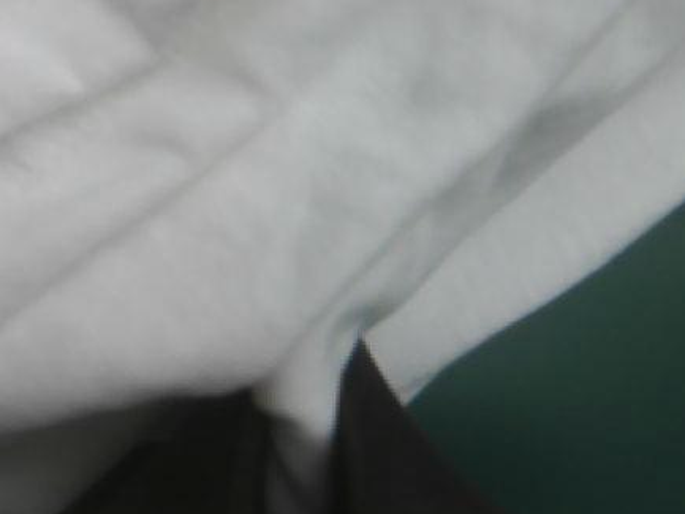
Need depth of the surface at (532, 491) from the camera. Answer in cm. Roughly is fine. 13 cm
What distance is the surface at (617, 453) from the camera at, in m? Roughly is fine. 0.13 m
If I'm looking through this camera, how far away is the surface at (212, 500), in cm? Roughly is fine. 8 cm
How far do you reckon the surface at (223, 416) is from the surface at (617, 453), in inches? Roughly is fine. 3 in
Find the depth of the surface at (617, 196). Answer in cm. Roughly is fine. 14 cm
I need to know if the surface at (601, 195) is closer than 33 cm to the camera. yes
